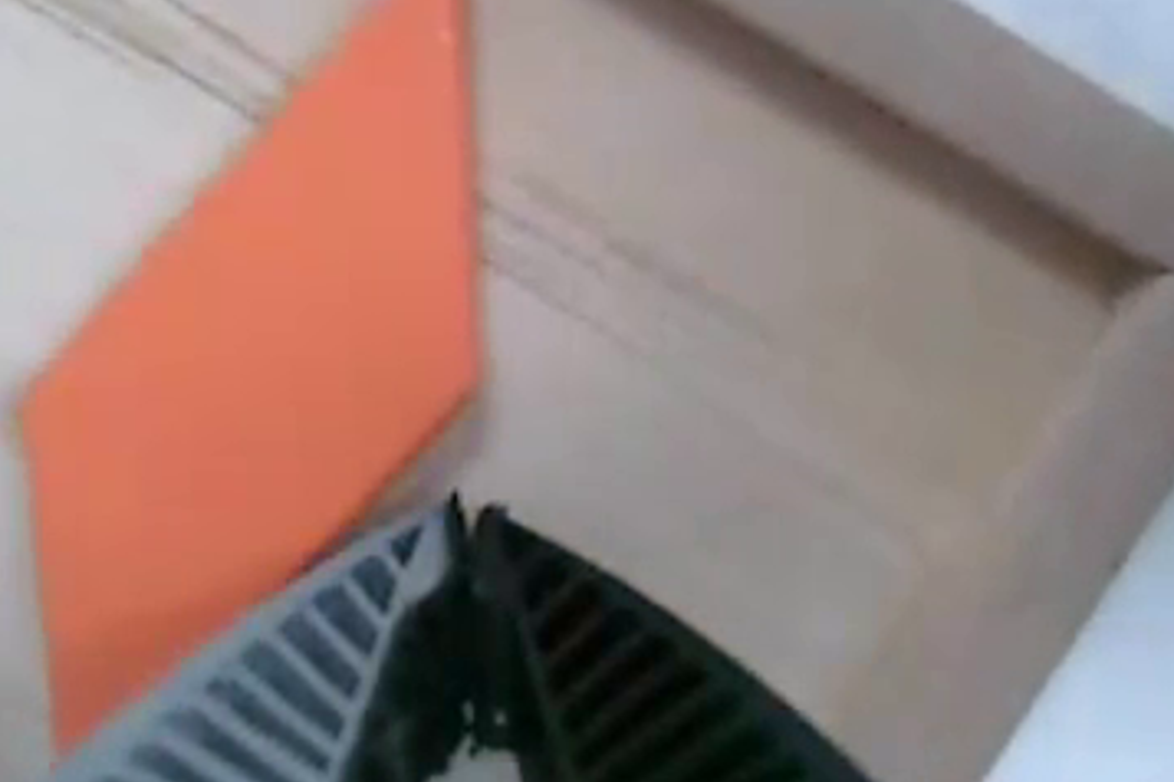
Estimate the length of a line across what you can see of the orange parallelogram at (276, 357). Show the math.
Real size ≈ 2.8 cm
Edges: (149, 243), (403, 472)
Apparent size = √((403 - 149)² + (472 - 243)²) = 342 px
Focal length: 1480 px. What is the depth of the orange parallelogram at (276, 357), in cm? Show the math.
Depth = focal length · real size / apparent size = 1480 · 2.8 / 342 = 12.1 cm
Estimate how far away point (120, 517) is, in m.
0.123
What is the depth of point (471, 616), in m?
0.117
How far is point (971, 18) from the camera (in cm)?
11.3
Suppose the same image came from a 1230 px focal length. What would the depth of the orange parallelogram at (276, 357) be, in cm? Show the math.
Depth = focal length · real size / apparent size = 1230 · 2.8 / 342 = 10.1 cm
